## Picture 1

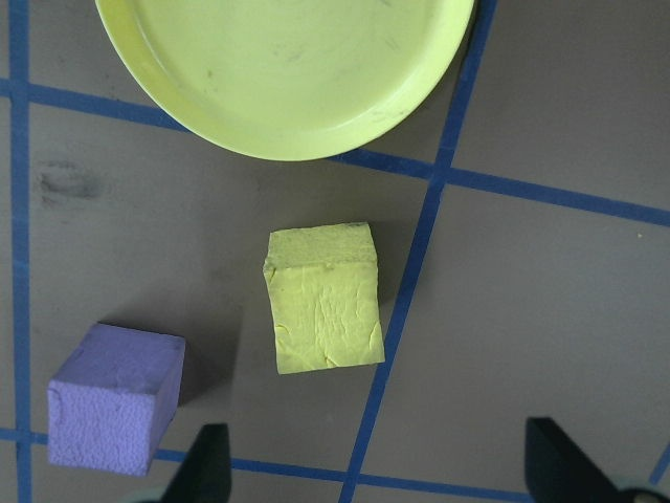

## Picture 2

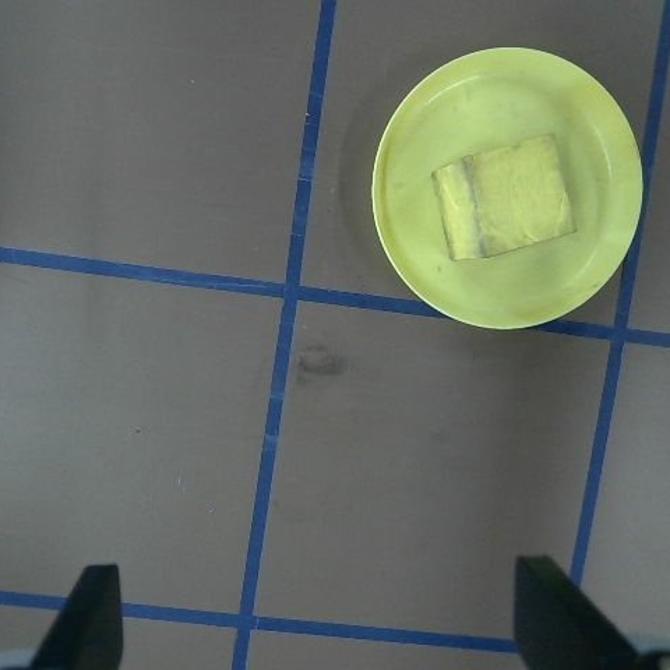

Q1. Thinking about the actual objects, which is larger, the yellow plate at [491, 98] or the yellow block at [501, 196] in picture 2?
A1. the yellow plate

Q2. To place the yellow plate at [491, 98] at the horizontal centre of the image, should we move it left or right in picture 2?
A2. left

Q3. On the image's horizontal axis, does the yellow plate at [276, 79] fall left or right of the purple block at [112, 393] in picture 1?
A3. right

